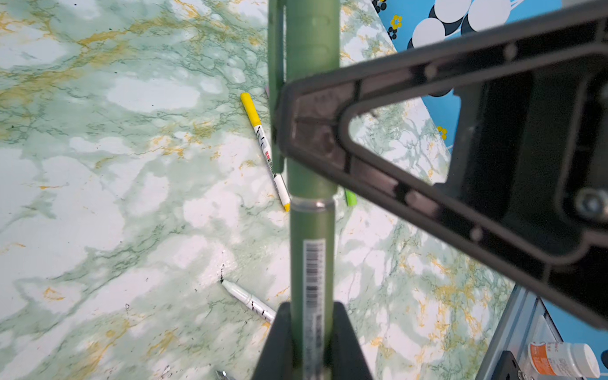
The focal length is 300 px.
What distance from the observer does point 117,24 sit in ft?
0.94

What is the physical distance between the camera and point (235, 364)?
0.27 metres

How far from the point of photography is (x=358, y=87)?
6.0 cm

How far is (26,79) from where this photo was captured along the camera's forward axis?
234 mm

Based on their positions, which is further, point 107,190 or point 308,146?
point 107,190

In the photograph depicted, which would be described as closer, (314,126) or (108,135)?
(314,126)

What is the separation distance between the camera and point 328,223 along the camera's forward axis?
69 millimetres

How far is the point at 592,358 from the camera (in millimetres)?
482

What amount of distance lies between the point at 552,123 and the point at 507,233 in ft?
0.09

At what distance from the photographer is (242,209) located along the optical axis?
310 millimetres

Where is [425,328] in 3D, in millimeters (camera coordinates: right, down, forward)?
(161, 168, 414)

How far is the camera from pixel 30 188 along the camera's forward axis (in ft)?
0.72

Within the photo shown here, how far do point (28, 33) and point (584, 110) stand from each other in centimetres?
36.3

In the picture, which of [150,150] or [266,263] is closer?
[150,150]

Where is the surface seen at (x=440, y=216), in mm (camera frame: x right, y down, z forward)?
(30, 5, 65)

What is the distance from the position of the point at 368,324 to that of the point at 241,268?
168mm

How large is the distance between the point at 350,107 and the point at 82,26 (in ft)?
1.08
